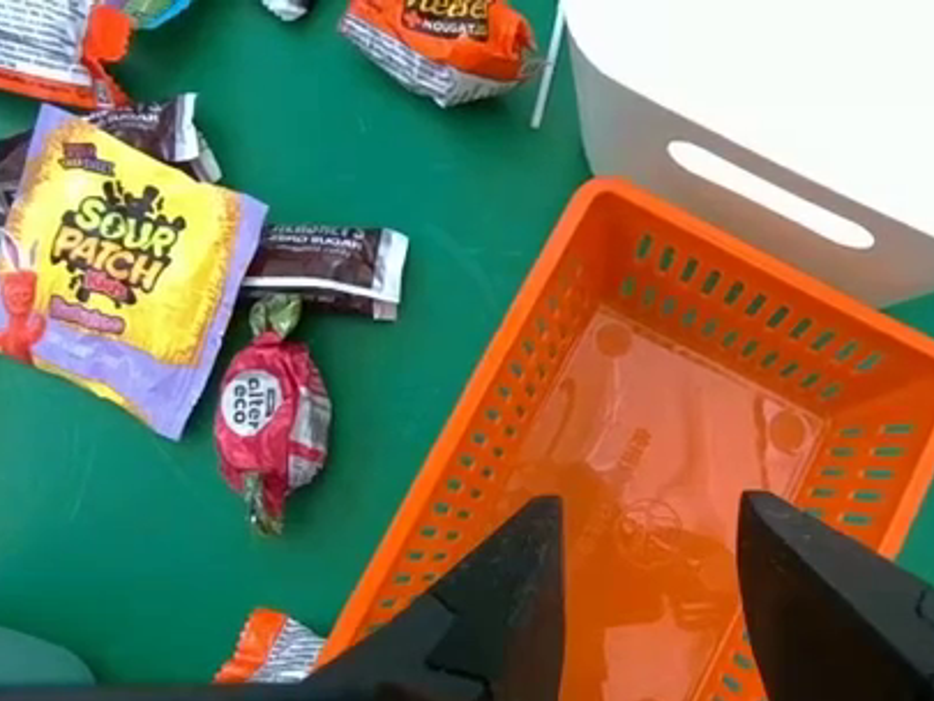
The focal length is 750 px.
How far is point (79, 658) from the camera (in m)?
0.230
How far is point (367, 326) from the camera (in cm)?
24.7
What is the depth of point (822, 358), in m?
0.216
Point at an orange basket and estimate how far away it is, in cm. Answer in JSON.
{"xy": [693, 379], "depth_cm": 24.5}
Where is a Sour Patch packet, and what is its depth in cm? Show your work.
Location: (102, 303)
Endpoints: (64, 374), (161, 164)
Span in the image = sqrt((161 - 64)^2 + (374 - 164)^2) = 231 px
Real span: about 7.2 cm
Distance = focal length * real span / span in the image = 750 * 7.2 / 231 = 23.4 cm
